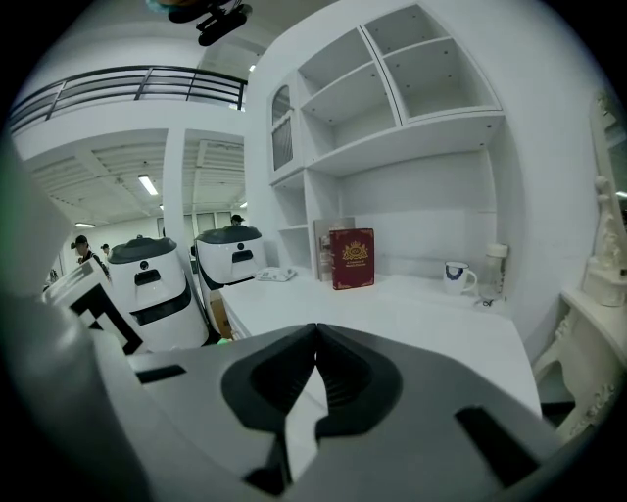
<question>How far does the dark red book near (351, 259) sit from the point at (378, 206)? [millimetres] Tell me briefly.</question>
<answer>It comes to 311mm.</answer>
<question>closer to camera: the point at (217, 129) or the dark red book near (351, 259)? Tell me briefly.</question>
<answer>The dark red book near (351, 259) is nearer.</answer>
<question>Say the depth of the point at (414, 254). [millimetres] Tell me briefly.</question>
<answer>Around 562mm.</answer>
<question>What is the direct line distance between the point at (181, 285) and the point at (414, 254)? [millimetres] Tell me briefly.</question>
<answer>Roughly 1414mm in a straight line.</answer>
<question>please estimate depth for the point at (268, 301)
[millimetres] Tell me briefly.</question>
<answer>Roughly 495mm from the viewpoint.</answer>
